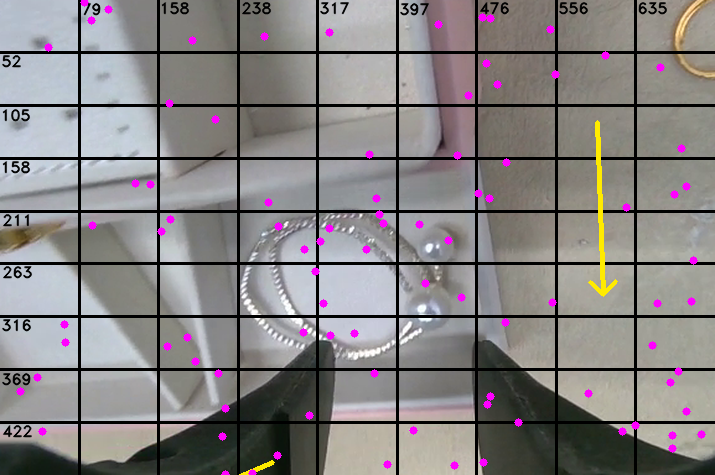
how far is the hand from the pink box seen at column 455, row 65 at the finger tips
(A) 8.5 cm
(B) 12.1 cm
(A)
